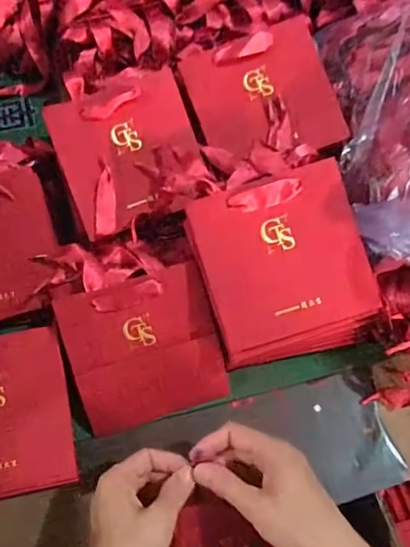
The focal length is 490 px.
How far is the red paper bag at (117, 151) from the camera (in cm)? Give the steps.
Edges: (68, 101), (115, 233)
Physical size ≈ 14.2 cm
Size in the image = √((115 − 68)² + (233 − 101)²) = 140 px
Distance from the camera = focal length × physical size / size in the image = 490 × 14.2 / 140 = 49.7 cm
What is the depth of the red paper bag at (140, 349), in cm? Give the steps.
Edges: (69, 368), (215, 326)
Physical size ≈ 14.4 cm
Size in the image = √((215 − 69)² + (368 − 326)²) = 152 px
Distance from the camera = focal length × physical size / size in the image = 490 × 14.4 / 152 = 46.4 cm
